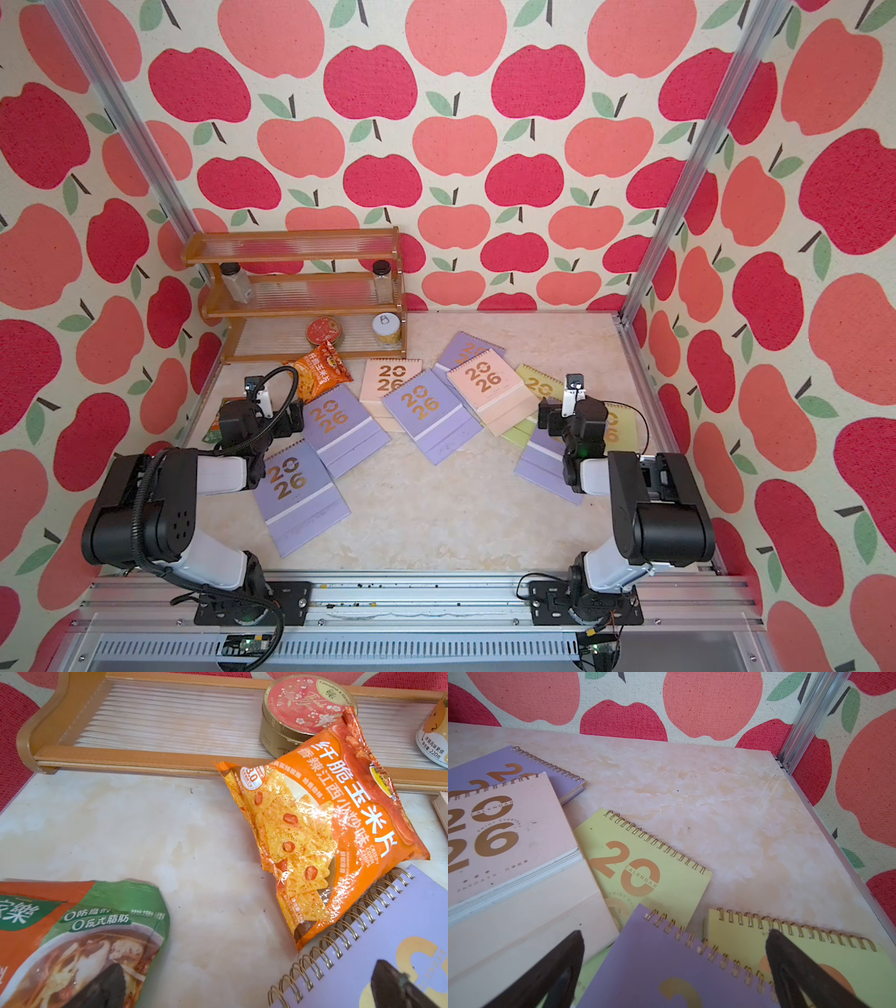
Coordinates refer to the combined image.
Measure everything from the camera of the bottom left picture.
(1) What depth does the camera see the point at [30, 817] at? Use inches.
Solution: About 8.9 in
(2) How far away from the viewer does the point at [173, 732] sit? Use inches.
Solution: About 11.2 in
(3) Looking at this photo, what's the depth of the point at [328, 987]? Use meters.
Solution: About 0.126 m
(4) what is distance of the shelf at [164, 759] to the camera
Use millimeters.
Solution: About 225 mm
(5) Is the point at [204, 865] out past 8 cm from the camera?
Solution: Yep
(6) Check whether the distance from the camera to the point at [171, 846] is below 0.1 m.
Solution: Nope
